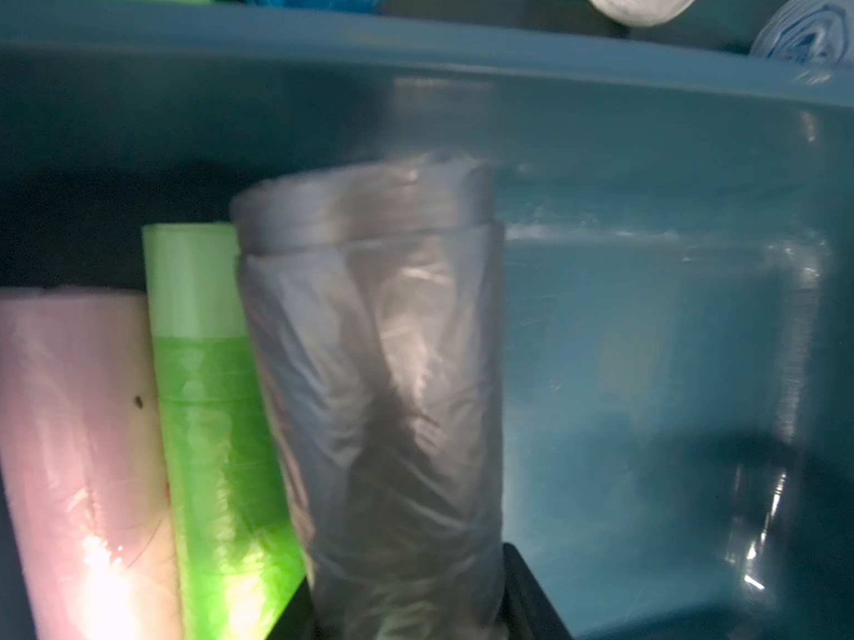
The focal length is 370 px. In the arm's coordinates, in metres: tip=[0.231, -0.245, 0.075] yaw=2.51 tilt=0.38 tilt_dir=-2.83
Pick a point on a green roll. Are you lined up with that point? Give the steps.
Green roll: pixel (235, 539)
Where the gripper would land: (378, 449)
Gap right in the picture ~ -0.047 m
Gap up in the picture ~ -0.003 m
Picture right, in the arm's axes = (cos(yaw), sin(yaw)) = (cos(2.51), sin(2.51)) = (-0.807, 0.590)
Picture up, in the arm's axes = (-sin(yaw), cos(yaw)) = (-0.590, -0.807)
Move = gap right * picture right + gap up * picture up = -0.047 * (-0.807, 0.590) + (-0.003) * (-0.590, -0.807) = (0.040, -0.025) m
Target = tip + move = (0.231, -0.245) + (0.040, -0.025) = (0.271, -0.270) m
Distance to move = sqrt(0.040**2 + (-0.025)**2) = 0.047 m
Lined up (within 0.02 m)? 0.047 >= 0.02, so no
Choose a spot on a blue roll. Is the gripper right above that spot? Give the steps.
Blue roll: pixel (821, 28)
Where the gripper would land: (378, 449)
Gap right in the picture ~ 0.153 m
Gap up in the picture ~ 0.147 m
Picture right, in the arm's axes = (cos(yaw), sin(yaw)) = (cos(2.51), sin(2.51)) = (-0.807, 0.590)
Picture up, in the arm's axes = (-sin(yaw), cos(yaw)) = (-0.590, -0.807)
Move = gap right * picture right + gap up * picture up = 0.153 * (-0.807, 0.590) + 0.147 * (-0.590, -0.807) = (-0.210, -0.028) m
Target = tip + move = (0.231, -0.245) + (-0.210, -0.028) = (0.021, -0.273) m
Distance to move = sqrt((-0.210)**2 + (-0.028)**2) = 0.212 m
Lined up (within 0.02 m)? 0.212 >= 0.02, so no
